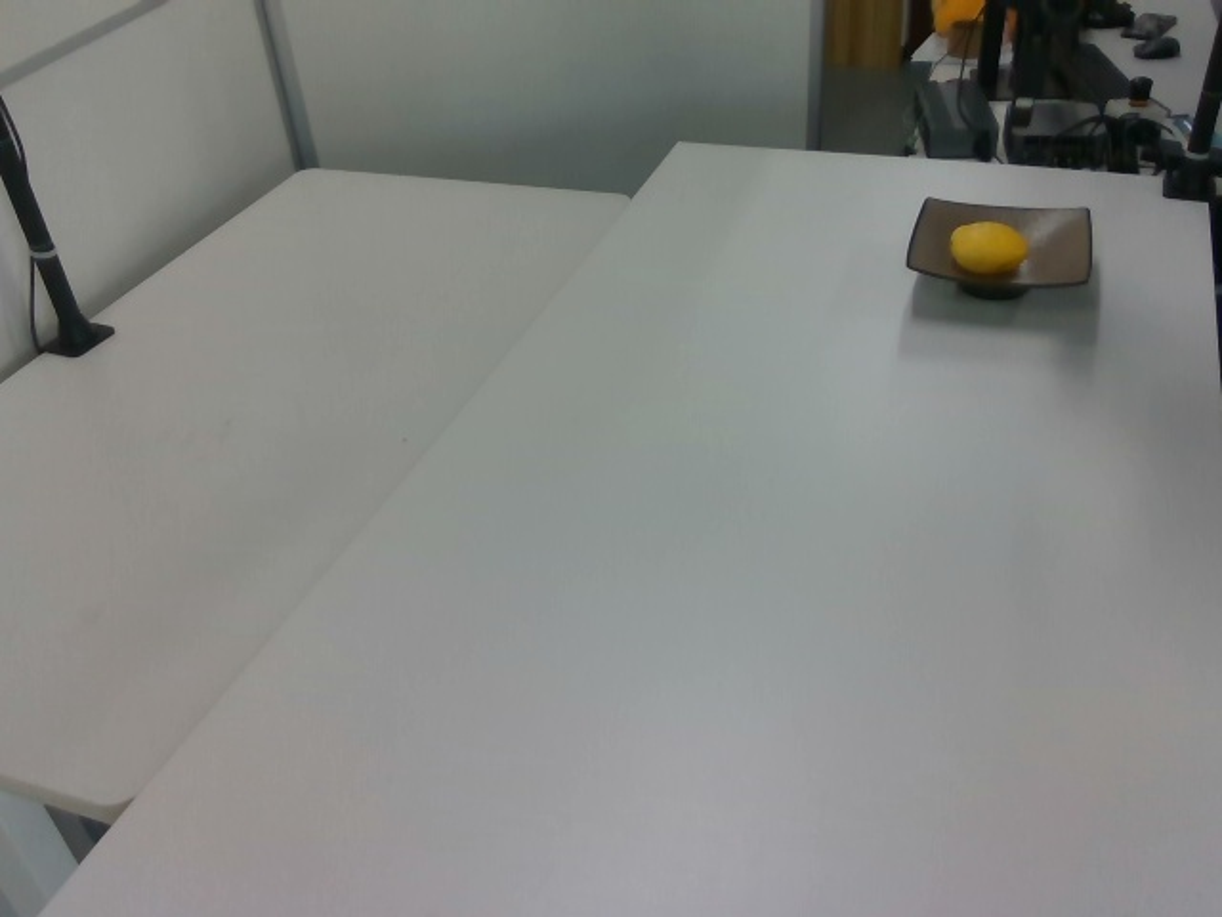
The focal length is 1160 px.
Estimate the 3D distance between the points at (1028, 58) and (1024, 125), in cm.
8.6
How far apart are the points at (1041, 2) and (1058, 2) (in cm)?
1.7
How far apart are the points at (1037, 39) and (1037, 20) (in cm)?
2.7
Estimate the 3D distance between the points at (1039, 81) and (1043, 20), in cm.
6.0
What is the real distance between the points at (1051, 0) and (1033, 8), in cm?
1.7
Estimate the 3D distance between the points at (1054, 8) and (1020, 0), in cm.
3.4
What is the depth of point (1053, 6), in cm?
116.4
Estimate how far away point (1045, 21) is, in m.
1.175
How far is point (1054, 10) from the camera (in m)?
1.168
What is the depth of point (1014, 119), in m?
1.230
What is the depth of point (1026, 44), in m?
1.164
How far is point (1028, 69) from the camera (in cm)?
117.7
